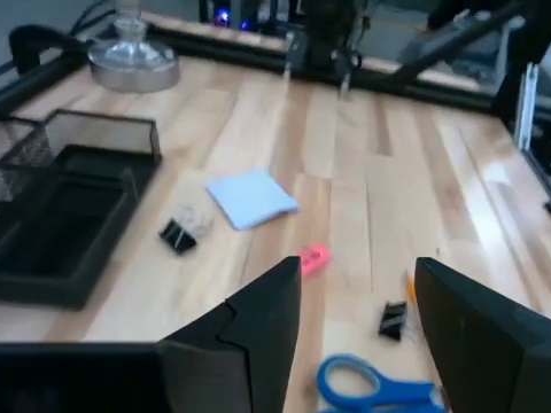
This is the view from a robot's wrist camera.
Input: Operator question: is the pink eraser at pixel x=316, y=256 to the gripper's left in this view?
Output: Yes
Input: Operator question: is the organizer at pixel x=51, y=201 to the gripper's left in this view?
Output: Yes
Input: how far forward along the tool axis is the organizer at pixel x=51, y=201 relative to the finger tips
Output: 20.3 cm
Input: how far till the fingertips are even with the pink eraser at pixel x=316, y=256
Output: 22.7 cm
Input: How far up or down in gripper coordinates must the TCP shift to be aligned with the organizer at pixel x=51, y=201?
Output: Down by 4.5 cm
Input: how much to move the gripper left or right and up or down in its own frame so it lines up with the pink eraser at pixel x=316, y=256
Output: Left by 2.1 cm, down by 10.9 cm
